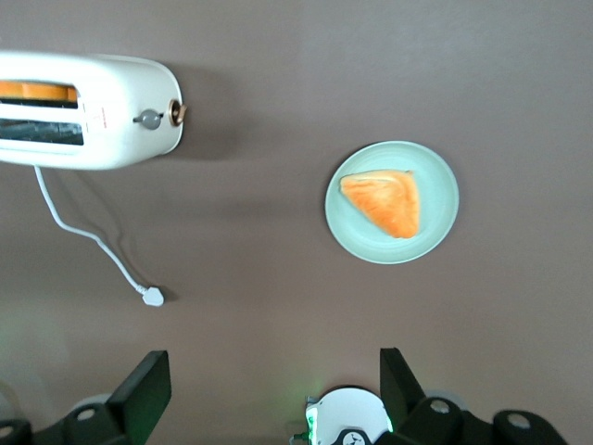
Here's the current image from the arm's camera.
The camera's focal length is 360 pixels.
From where the camera is, is the spot at pixel (376, 372) the more distant one compared to the spot at pixel (107, 75)? Answer yes or no.
=> Yes
Looking at this photo, is the spot at pixel (316, 163) or the spot at pixel (149, 324) farther from where the picture was taken? Reply in plain English.
=> I think the spot at pixel (149, 324).
Depth to the spot at pixel (176, 387), please. Reply in plain English.
=> 76.7 cm or so.
How far does the camera sit from the spot at pixel (152, 155)? Reply in plain English.
=> Looks like 50.1 cm.
For this image, is the spot at pixel (73, 234) less than 35 cm away from the camera? Answer yes or no.
=> No
